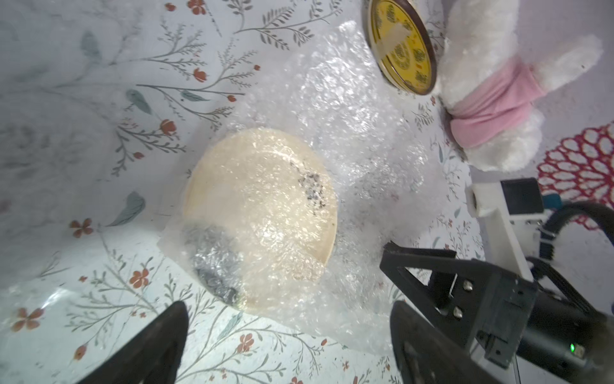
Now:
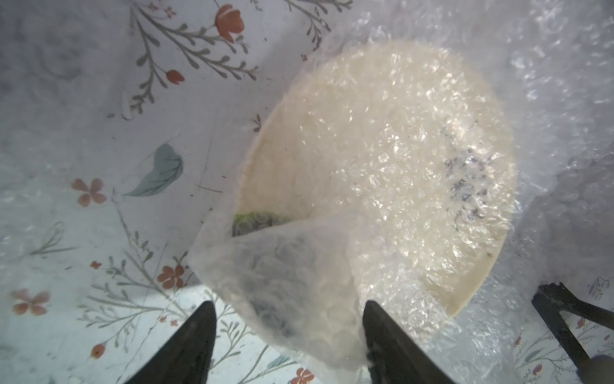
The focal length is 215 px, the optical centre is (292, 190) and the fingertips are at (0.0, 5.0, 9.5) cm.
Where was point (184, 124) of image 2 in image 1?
[144, 179]
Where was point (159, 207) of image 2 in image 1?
[130, 230]
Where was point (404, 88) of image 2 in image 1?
[261, 147]
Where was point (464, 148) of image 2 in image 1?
[304, 172]
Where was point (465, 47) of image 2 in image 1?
[281, 128]
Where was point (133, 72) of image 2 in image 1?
[113, 156]
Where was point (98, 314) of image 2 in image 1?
[82, 318]
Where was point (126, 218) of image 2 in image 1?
[107, 241]
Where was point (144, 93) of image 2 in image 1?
[120, 166]
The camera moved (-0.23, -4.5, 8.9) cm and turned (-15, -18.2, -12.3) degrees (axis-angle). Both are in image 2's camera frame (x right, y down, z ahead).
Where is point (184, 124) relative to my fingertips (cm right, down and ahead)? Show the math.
Match in image 1: (144, 179)
Lens distortion: small
Corrected for the turn = (144, 179) rotated by (15, 18.2, 12.3) degrees = (234, 104)
Disparity in x = 234 - 184 = 50 px
Pixels from centre = 234 - 292 = -58 px
Depth = (focal length × move right - pixels from centre × move ahead) / disparity = (215 × (-0.23) - (-58) × 8.9) / 50 = (-49.45 - (-516.2)) / 50 = 466.75 / 50 = 9.3 cm
Right of the camera ≈ -4.7 cm
Down from the camera ≈ -2.7 cm
Offset = (right, down, depth) - fingertips = (-4.7, -2.7, 9.3) - (0.0, 5.0, 9.5) = (-4.7, -7.7, -0.2) cm
If I closed now, would that point be between the fingertips? no
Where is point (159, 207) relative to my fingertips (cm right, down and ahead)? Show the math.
Match in image 1: (130, 230)
Lens distortion: small
Corrected for the turn = (130, 230) rotated by (15, 18.2, 12.3) degrees = (220, 148)
Disparity in x = 220 - 159 = 61 px
Pixels from centre = 220 - 292 = -72 px
Depth = (focal length × move right - pixels from centre × move ahead) / disparity = (215 × (-0.23) - (-72) × 8.9) / 61 = (-49.45 - (-640.8)) / 61 = 591.35 / 61 = 9.7 cm
Right of the camera = (x - centre x) × depth / focal length = (159 - 292) × 9.7 / 215 = -6.0 cm
Down from the camera = (y - centre y) × depth / focal length = (207 - 190) × 9.7 / 215 = 0.8 cm
Offset = (right, down, depth) - fingertips = (-6.0, 0.8, 9.7) - (0.0, 5.0, 9.5) = (-6.0, -4.2, 0.2) cm
If I closed now, would that point be between the fingertips? no
